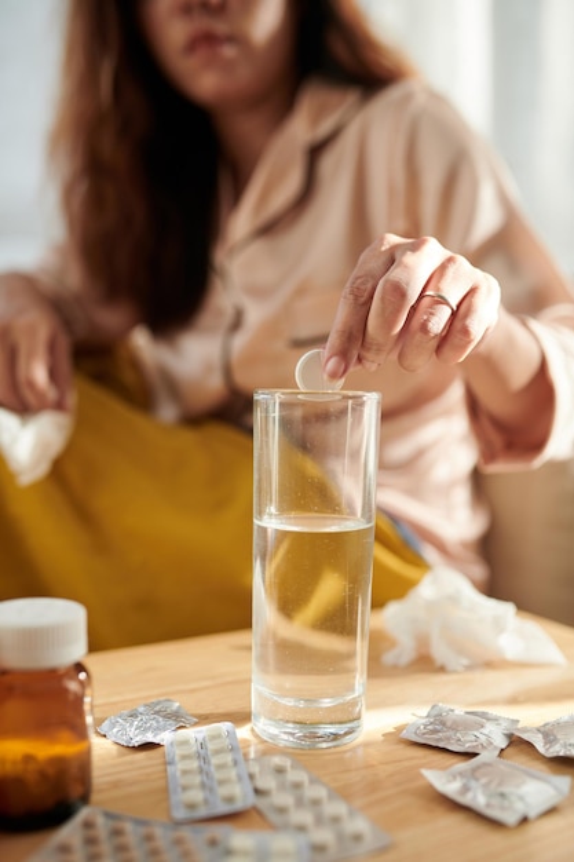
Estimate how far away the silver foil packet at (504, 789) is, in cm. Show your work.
Edge pixels: (421, 769), (551, 809)
Real span ~ 7.0 cm
Span in pixels = sqrt((551 - 421)**2 + (809 - 769)**2) = 136 px
Focal length ~ 940 px
Distance = focal length * real span / span in pixels = 940 * 7.0 / 136 = 48.4 cm
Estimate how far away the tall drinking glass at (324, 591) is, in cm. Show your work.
Edge pixels: (317, 393), (313, 749)
Real span ~ 20.6 cm
Span in pixels = sqrt((317 - 313)**2 + (749 - 393)**2) = 356 px
Distance = focal length * real span / span in pixels = 940 * 20.6 / 356 = 54.4 cm
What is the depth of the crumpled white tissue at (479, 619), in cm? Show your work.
Edge pixels: (382, 658), (564, 661)
Real span ~ 14.3 cm
Span in pixels = sqrt((564 - 382)**2 + (661 - 658)**2) = 182 px
Distance = focal length * real span / span in pixels = 940 * 14.3 / 182 = 73.9 cm
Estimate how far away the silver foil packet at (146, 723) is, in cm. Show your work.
Edge pixels: (97, 729), (196, 721)
Real span ~ 6.2 cm
Span in pixels = sqrt((196 - 97)**2 + (729 - 721)**2) = 99 px
Distance = focal length * real span / span in pixels = 940 * 6.2 / 99 = 58.9 cm
